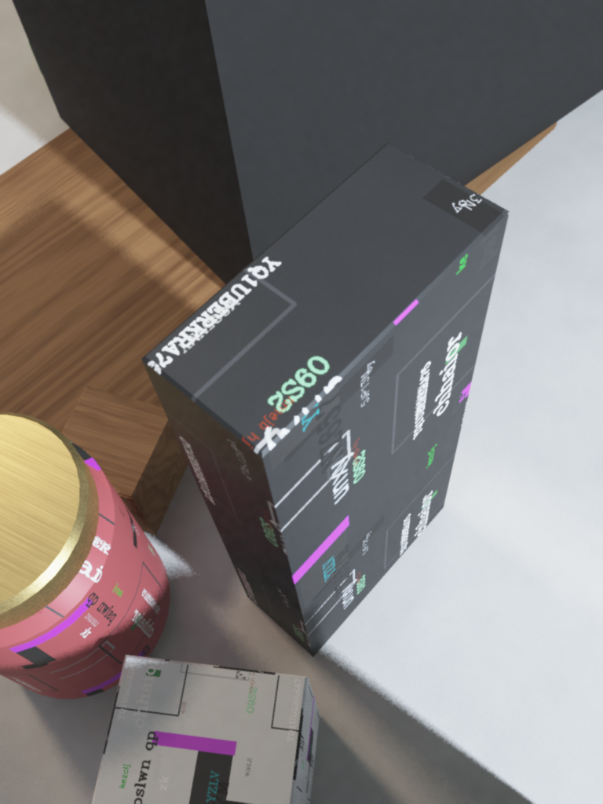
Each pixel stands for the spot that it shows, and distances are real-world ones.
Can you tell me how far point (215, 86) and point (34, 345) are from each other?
0.581ft

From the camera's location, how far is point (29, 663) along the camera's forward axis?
0.830ft

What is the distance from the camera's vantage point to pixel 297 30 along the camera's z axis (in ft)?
0.91

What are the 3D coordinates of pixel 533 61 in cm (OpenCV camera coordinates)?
(11.2, -16.5, 38.9)

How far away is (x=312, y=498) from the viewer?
0.20 m

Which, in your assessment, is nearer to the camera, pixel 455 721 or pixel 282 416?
pixel 282 416

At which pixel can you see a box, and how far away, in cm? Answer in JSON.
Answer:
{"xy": [335, 386], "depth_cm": 16.5}

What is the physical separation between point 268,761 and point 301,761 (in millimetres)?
15

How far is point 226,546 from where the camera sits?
0.888ft

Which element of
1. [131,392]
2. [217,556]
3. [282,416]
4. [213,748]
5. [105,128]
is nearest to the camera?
[282,416]

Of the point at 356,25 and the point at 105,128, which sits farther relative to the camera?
the point at 105,128

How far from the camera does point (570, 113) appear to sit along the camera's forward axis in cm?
45.1

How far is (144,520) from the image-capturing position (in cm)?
32.7

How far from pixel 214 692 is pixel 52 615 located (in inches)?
2.08

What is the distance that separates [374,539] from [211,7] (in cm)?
17.9

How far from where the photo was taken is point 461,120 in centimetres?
38.3

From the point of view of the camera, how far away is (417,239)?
0.595 feet

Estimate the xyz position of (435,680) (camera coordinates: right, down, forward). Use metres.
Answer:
(0.051, 0.106, 0.306)
